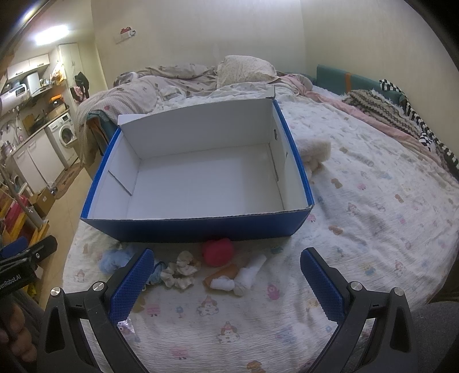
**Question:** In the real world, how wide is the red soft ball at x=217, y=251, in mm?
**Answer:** about 47 millimeters

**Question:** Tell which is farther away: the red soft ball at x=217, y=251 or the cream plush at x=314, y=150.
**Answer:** the cream plush

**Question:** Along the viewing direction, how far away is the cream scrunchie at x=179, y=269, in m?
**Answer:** about 0.23 meters

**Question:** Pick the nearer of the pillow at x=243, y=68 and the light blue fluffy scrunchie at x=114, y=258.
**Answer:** the light blue fluffy scrunchie

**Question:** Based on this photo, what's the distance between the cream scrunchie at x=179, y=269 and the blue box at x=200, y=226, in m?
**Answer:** about 0.08 meters

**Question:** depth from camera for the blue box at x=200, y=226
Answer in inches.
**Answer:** about 8 inches

